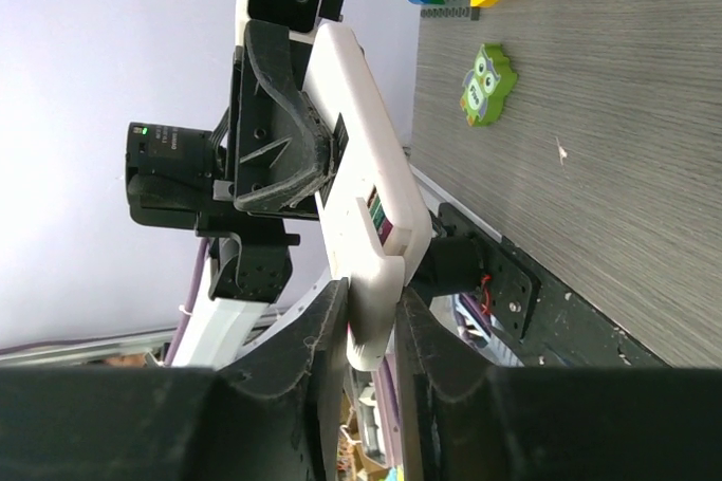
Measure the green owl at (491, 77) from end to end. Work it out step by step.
Actual size ≈ 7.2 cm
Edge pixels: (470, 124), (504, 52)
Apparent size = sqrt((504 - 470)^2 + (124 - 52)^2) = 80 px
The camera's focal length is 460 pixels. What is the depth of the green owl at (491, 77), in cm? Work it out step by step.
Distance = focal length * actual size / apparent size = 460 * 7.2 / 80 = 41.4 cm
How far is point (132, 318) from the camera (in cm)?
74.1
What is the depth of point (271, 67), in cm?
22.3
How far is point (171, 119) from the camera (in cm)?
62.9
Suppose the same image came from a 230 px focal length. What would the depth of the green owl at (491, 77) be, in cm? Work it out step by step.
Distance = focal length * actual size / apparent size = 230 * 7.2 / 80 = 20.7 cm
